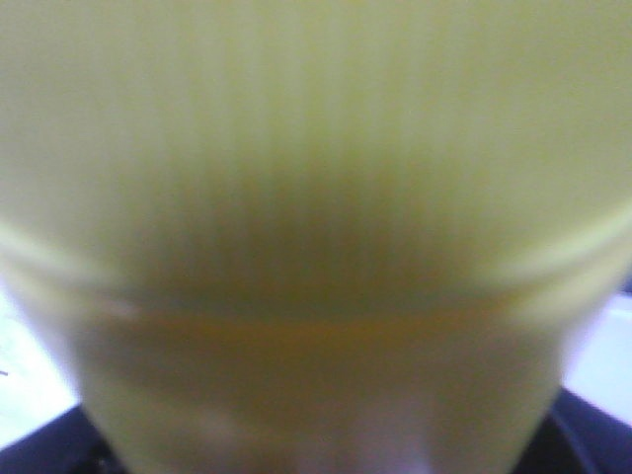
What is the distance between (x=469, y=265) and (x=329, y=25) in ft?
0.193

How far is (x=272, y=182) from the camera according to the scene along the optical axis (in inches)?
3.55

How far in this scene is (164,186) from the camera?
93 mm

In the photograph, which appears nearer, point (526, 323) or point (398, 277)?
point (398, 277)

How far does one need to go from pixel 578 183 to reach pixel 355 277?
13.3 cm

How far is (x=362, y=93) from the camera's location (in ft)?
0.311

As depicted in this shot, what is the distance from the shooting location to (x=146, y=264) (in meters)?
0.101

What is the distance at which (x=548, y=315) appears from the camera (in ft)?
0.712

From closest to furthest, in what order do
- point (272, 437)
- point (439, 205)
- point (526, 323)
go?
point (272, 437), point (439, 205), point (526, 323)

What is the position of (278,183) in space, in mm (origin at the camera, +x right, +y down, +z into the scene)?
(-6, -8, 90)

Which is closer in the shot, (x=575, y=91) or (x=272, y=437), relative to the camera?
(x=272, y=437)

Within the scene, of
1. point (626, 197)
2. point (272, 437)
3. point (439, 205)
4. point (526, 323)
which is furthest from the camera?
point (526, 323)

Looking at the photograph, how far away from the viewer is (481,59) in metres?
0.156

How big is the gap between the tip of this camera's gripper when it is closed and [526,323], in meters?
0.108

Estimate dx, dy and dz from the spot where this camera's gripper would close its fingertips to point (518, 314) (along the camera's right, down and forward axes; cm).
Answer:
(6.5, -0.3, 4.5)

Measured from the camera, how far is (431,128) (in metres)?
0.099

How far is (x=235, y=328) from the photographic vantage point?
0.108 m

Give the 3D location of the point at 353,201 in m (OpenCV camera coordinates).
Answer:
(0.008, -0.004, 0.092)

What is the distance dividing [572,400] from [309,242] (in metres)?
0.053

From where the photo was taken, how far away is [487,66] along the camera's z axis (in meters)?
0.155

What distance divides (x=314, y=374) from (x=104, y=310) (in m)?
0.058

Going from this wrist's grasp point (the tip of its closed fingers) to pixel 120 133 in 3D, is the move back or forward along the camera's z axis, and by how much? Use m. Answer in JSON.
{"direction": "forward", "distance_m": 0.039}

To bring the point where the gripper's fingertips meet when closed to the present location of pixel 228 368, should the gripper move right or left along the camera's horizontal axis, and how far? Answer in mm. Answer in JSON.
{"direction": "left", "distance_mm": 19}

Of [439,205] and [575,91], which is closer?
[439,205]

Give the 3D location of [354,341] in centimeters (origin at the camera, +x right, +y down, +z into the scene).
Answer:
(0.7, 2.0, 8.6)

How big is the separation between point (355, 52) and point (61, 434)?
0.101 meters

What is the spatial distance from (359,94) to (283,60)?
2.0 cm
